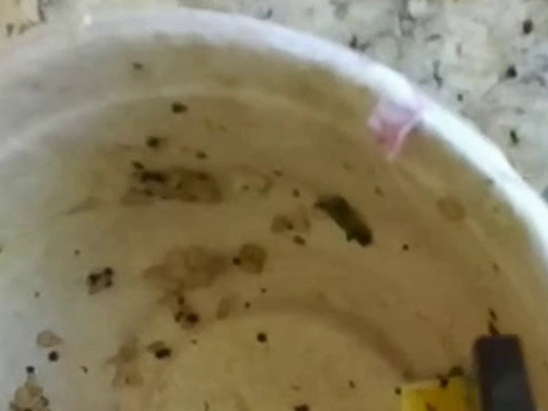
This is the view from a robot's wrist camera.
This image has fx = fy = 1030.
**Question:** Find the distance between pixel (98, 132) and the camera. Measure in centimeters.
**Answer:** Estimated at 20.4 cm.

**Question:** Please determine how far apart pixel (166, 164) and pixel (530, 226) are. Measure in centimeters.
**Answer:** Around 7.8 cm.

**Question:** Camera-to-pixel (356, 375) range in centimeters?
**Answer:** 23.2 cm from the camera.

